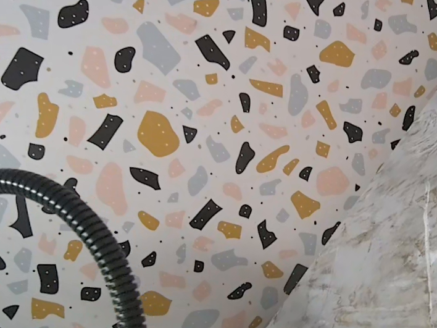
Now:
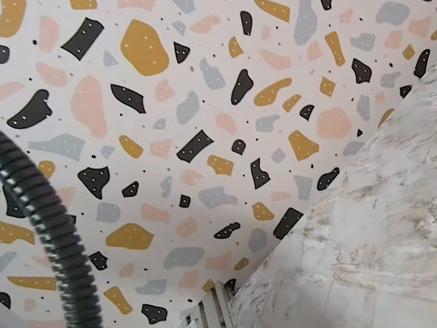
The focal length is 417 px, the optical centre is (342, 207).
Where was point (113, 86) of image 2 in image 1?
[132, 169]
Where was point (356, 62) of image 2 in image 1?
[347, 124]
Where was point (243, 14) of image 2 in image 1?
[242, 95]
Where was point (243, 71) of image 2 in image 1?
[245, 144]
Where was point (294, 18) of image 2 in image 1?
[286, 93]
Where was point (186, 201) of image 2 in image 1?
[199, 266]
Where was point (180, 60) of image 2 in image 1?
[189, 140]
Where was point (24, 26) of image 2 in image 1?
[57, 127]
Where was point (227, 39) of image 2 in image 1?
[229, 117]
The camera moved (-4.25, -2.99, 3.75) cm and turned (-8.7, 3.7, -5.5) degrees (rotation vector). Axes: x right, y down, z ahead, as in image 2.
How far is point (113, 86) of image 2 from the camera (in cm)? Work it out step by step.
In image 1: (132, 169)
Lens distortion: small, but non-square pixels can throw off triangulation
Depth by eye ≈ 56.0 cm
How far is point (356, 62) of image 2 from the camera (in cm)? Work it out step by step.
In image 1: (347, 124)
Lens distortion: small, but non-square pixels can throw off triangulation
Depth by eye ≈ 68.1 cm
